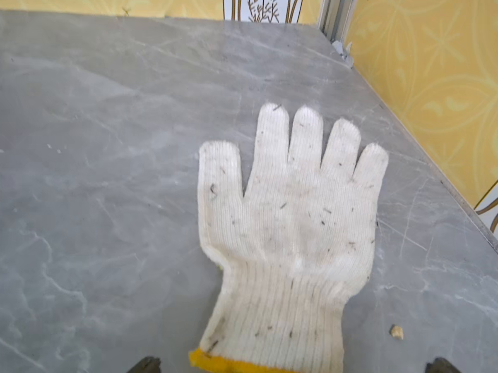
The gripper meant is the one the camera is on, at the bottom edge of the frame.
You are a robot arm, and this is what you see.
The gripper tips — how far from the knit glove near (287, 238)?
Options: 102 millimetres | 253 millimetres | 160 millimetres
102 millimetres
